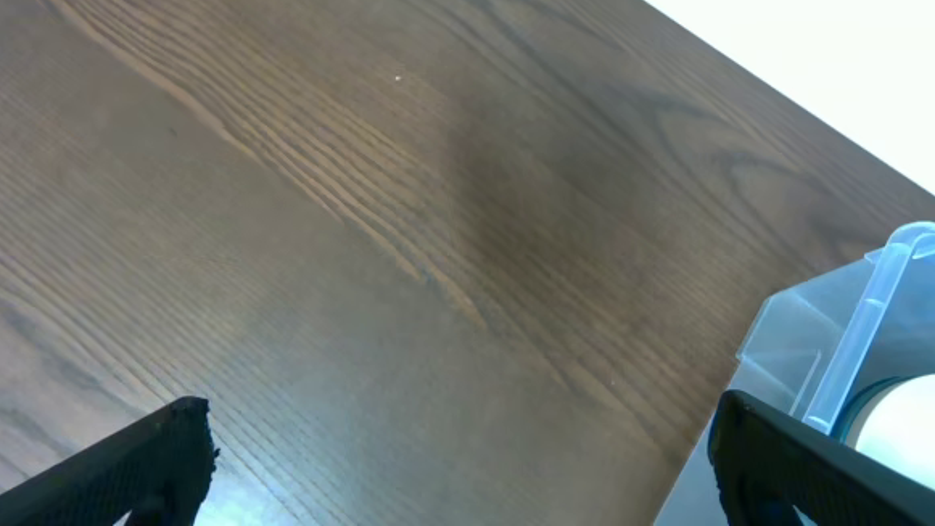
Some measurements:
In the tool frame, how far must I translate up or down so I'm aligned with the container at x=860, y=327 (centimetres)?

Down: 10.0 centimetres.

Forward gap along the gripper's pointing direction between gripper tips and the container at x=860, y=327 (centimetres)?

Approx. 16.8 centimetres.

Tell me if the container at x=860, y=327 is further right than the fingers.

Yes.

